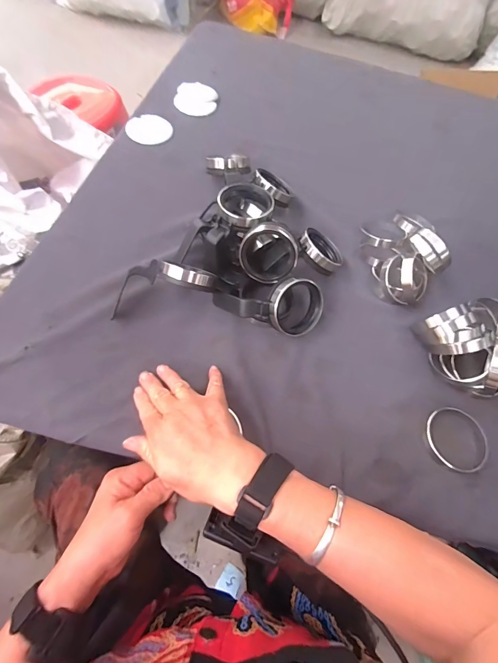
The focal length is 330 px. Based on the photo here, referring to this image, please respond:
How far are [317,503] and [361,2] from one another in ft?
8.19

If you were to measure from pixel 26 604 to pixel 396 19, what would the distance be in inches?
103.20

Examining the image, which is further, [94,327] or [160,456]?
[94,327]

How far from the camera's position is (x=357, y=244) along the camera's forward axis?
511 mm

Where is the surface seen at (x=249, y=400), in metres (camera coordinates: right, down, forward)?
(0.001, 0.078, 0.375)

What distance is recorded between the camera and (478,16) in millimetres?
1763

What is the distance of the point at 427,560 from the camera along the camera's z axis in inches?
9.52

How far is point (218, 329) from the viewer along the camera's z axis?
0.42 metres

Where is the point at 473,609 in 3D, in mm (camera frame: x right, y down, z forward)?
(147, 182, 218)

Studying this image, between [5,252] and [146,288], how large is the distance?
0.49 metres

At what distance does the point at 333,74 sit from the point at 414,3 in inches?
62.08

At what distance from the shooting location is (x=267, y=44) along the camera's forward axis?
2.595ft

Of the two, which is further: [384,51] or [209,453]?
[384,51]

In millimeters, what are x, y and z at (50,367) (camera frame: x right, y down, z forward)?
(-218, 39, 366)

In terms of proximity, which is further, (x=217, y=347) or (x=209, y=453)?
(x=217, y=347)

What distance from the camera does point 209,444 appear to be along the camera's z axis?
11.72 inches

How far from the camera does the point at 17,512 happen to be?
2.011 feet

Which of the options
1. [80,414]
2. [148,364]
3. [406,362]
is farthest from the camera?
[406,362]

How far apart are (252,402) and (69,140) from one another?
0.68 m

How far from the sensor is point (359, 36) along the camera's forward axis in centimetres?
193.2

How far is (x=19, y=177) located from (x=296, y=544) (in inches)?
38.44

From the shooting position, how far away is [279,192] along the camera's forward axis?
50.4cm

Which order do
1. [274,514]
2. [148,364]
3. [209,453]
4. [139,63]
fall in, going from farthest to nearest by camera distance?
[139,63], [148,364], [209,453], [274,514]
